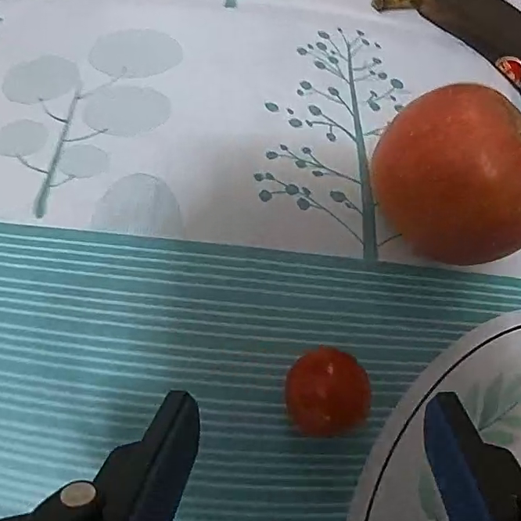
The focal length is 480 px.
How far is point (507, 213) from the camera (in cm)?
14.3
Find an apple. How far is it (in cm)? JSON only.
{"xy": [462, 180], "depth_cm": 14.1}
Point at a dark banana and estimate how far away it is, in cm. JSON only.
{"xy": [466, 10], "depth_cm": 21.8}
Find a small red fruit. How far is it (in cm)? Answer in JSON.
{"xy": [328, 385], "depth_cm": 13.9}
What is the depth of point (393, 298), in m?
0.176
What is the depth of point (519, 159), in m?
0.140
